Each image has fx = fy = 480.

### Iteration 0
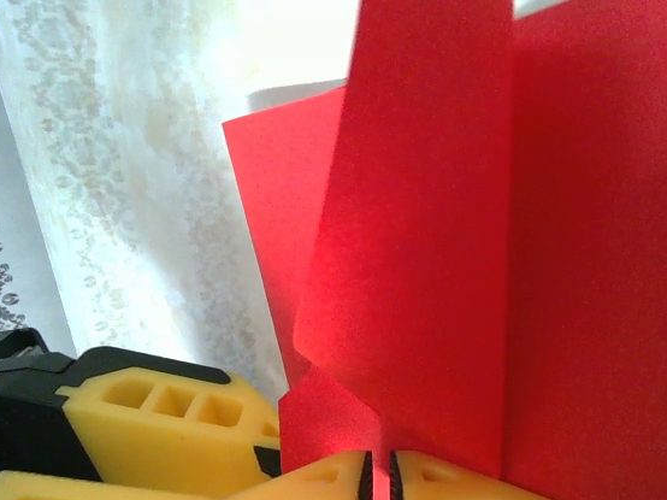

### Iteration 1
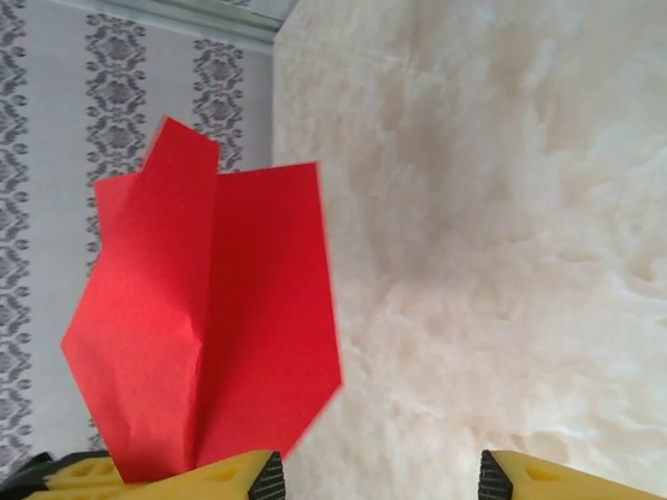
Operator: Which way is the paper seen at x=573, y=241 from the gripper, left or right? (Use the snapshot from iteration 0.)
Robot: right

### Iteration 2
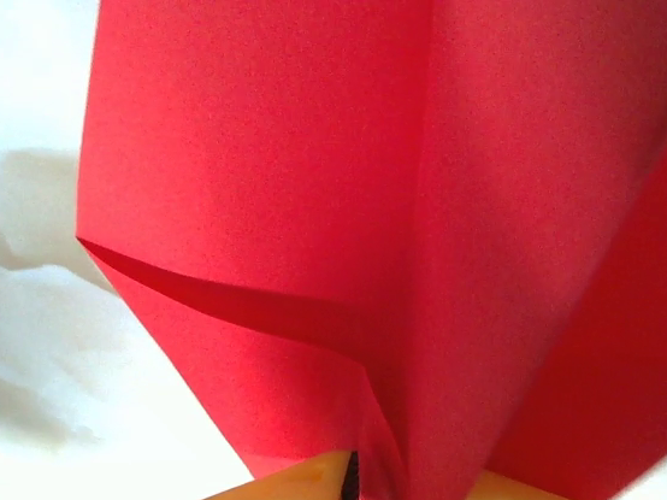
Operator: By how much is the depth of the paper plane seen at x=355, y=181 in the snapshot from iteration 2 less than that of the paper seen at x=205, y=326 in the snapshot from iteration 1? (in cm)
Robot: 9.6
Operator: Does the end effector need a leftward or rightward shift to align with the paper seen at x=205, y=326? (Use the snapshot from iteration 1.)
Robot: left
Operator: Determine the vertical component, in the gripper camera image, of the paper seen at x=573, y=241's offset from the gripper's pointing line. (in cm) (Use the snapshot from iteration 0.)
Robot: 5.3 up
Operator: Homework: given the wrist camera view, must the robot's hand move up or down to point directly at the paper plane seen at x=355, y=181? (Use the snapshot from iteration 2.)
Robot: up
